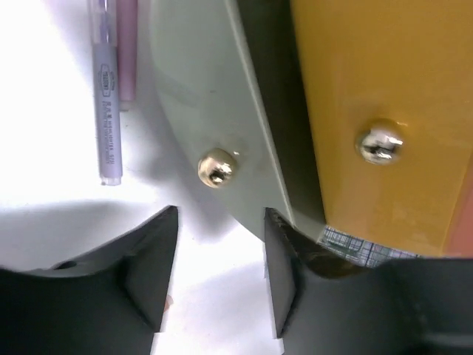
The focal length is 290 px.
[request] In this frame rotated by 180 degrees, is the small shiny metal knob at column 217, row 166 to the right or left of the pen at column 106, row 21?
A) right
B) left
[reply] B
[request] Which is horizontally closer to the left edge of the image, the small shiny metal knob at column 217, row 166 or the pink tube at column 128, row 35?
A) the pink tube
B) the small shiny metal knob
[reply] A
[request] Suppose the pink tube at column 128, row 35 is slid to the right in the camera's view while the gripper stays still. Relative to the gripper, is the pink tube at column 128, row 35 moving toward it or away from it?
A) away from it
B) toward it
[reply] B
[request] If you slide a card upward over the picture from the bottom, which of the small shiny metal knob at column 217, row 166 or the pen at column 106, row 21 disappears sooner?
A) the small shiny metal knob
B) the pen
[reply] A
